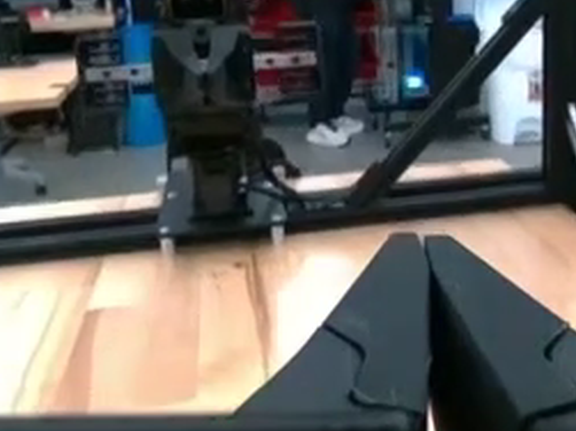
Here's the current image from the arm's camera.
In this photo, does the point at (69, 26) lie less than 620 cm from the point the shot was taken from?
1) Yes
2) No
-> 1) Yes
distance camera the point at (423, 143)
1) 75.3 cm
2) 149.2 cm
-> 1) 75.3 cm
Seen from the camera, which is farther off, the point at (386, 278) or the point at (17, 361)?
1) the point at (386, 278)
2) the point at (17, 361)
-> 2) the point at (17, 361)
